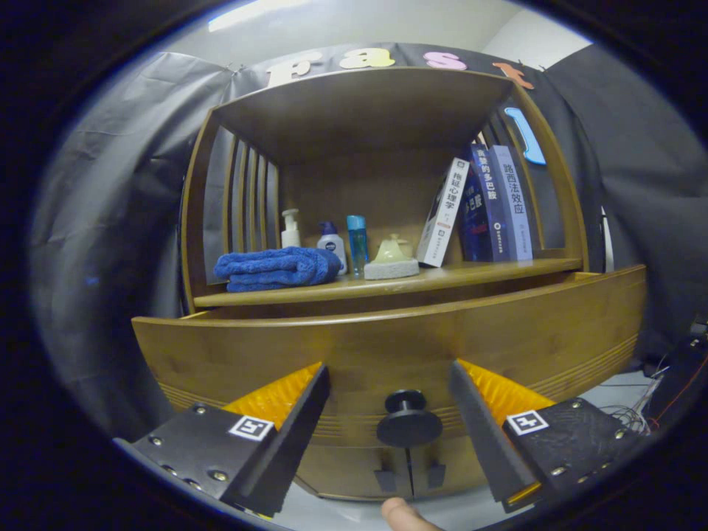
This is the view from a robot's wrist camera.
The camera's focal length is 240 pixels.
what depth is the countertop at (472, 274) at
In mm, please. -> 242 mm
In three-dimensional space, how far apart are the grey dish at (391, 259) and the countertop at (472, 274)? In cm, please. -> 10.7 cm
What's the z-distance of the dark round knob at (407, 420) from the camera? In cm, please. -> 10.9 cm
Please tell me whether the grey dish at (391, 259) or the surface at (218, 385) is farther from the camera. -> the grey dish at (391, 259)
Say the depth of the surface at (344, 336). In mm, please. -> 147 mm
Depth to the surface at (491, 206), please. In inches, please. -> 15.0 in
